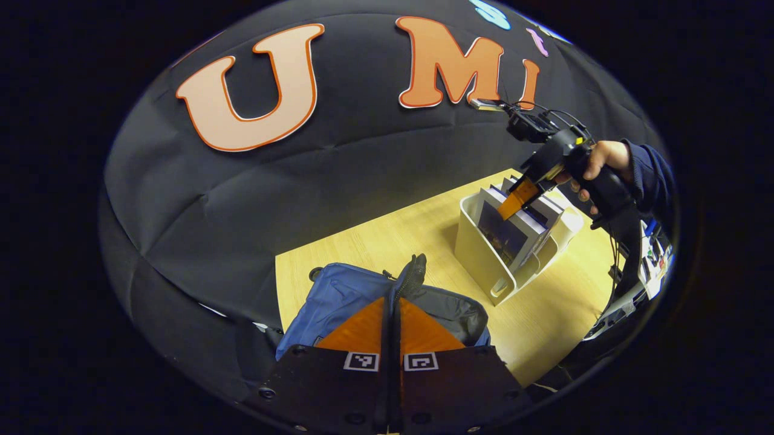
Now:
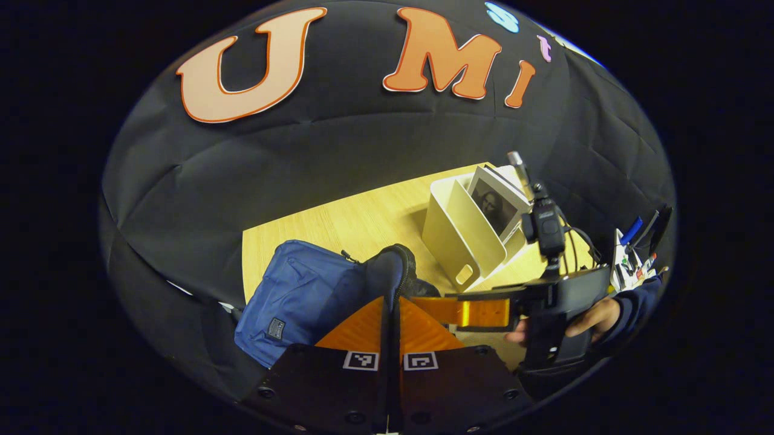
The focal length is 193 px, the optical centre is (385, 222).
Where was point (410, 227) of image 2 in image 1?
[442, 244]
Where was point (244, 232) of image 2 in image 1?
[277, 257]
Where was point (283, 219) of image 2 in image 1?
[315, 243]
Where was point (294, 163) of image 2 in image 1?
[322, 188]
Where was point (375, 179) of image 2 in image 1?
[404, 198]
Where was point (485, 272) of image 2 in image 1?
[519, 283]
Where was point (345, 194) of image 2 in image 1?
[375, 215]
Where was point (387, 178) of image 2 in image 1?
[415, 195]
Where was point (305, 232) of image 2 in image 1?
[337, 255]
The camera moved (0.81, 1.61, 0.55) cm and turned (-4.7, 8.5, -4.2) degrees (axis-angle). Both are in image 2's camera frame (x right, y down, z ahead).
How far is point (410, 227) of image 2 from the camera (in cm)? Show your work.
Same point in image 1: (442, 244)
Lens distortion: small
With the camera's turn undone = (442, 244) rotated by (4.7, -8.5, 4.2) degrees = (411, 231)
Disparity in y = 231 - 227 = 4 px, too small to triangulate
Estimated depth ≈ 54.8 cm
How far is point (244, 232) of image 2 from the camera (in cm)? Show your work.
Same point in image 1: (277, 257)
Lens distortion: too large to triangulate
Estimated depth ≈ 49.1 cm
